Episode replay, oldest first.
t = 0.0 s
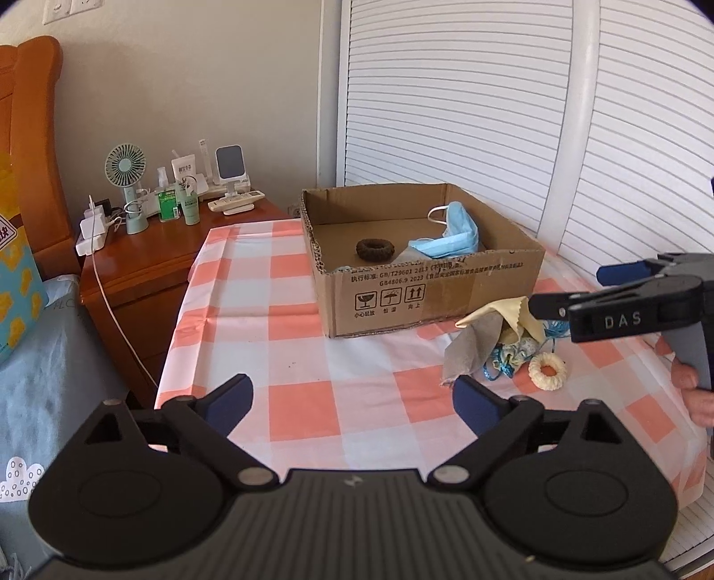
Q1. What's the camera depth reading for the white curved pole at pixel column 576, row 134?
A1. 40.1 cm.

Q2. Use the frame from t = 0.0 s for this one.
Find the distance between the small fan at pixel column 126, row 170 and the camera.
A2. 57.1 cm.

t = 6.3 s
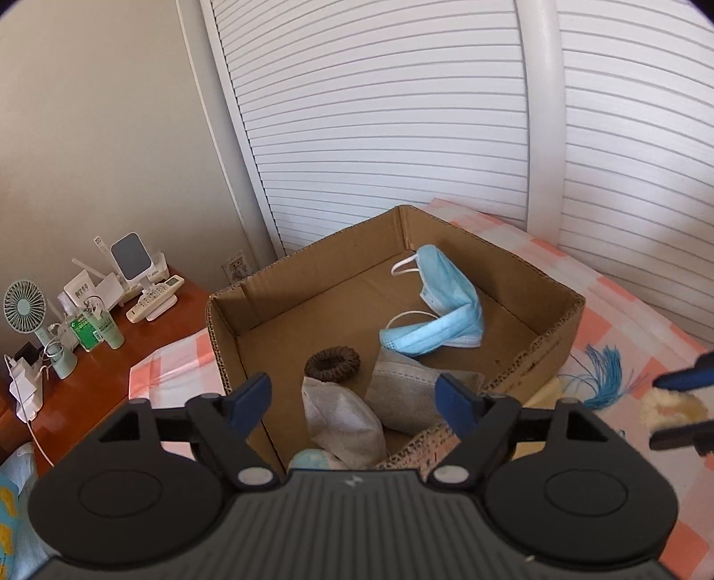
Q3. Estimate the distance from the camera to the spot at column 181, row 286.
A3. 60.5 cm.

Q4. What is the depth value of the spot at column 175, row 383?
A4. 32.7 cm.

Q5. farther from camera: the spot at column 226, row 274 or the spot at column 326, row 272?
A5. The spot at column 226, row 274.

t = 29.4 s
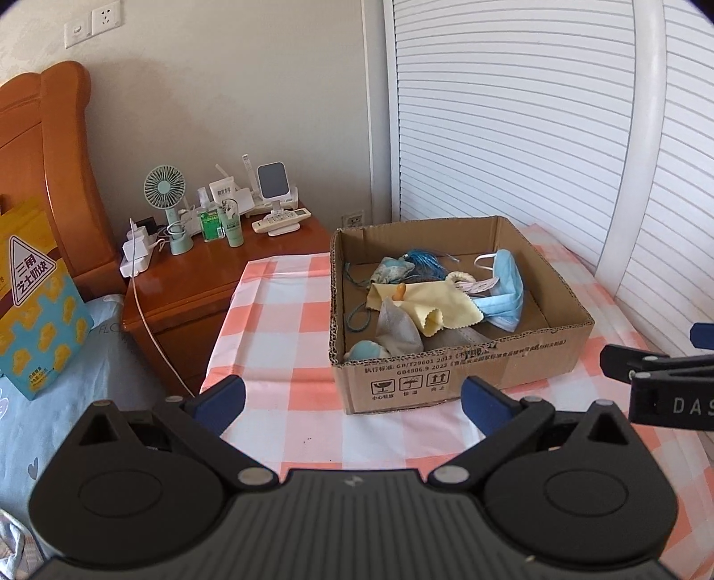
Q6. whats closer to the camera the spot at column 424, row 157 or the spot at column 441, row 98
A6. The spot at column 441, row 98.

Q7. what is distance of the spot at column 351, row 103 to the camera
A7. 85.9 cm.

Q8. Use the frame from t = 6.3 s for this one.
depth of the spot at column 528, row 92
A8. 30.4 cm.

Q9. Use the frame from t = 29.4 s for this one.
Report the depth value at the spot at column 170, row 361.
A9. 62.9 cm.

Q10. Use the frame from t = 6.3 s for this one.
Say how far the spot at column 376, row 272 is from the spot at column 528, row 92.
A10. 30.1 cm.

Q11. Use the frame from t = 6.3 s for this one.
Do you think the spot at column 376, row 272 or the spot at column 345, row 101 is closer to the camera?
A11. The spot at column 376, row 272.

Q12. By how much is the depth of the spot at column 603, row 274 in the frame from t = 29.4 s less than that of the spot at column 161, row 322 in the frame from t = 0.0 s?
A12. 15.7 cm.

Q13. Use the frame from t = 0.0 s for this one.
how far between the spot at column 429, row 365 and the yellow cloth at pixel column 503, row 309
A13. 8.4 cm.

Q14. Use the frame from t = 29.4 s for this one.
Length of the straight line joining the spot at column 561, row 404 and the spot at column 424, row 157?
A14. 73.8 cm.

